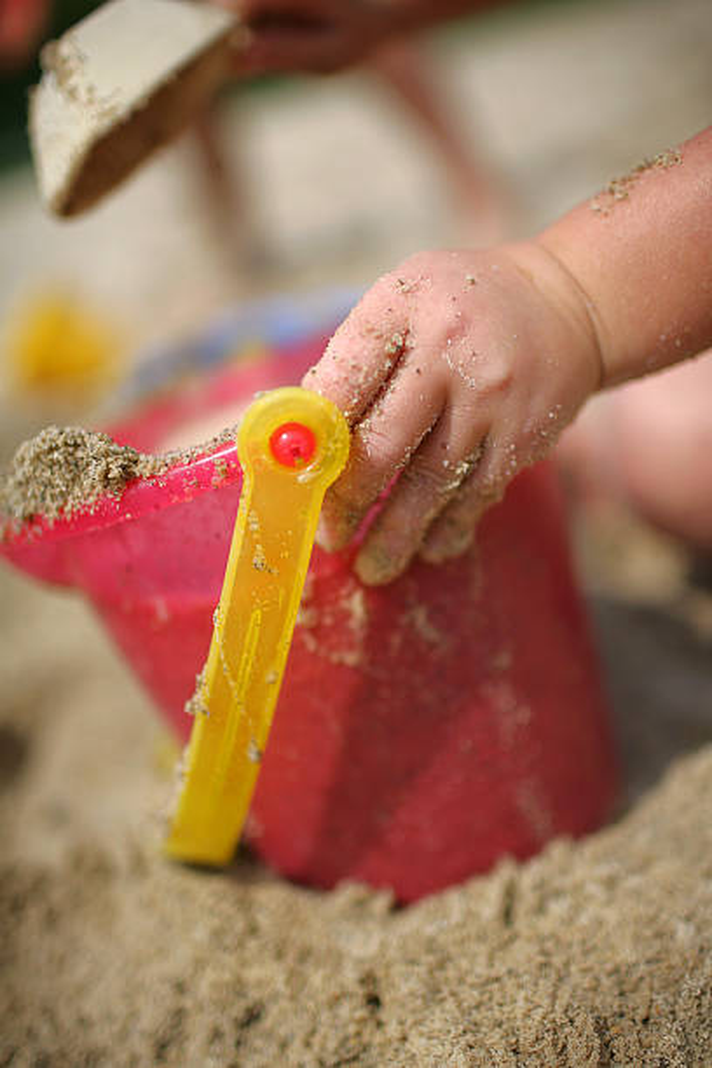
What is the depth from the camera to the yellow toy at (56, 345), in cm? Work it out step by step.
Edge pixels: (4, 347), (120, 347)
Actual span across the line of sight ≈ 7.3 cm
Span in the image = 120 − 4 = 116 px
Focal length ≈ 1930 px
Distance from the camera = focal length × actual span / span in the image = 1930 × 7.3 / 116 = 121.5 cm
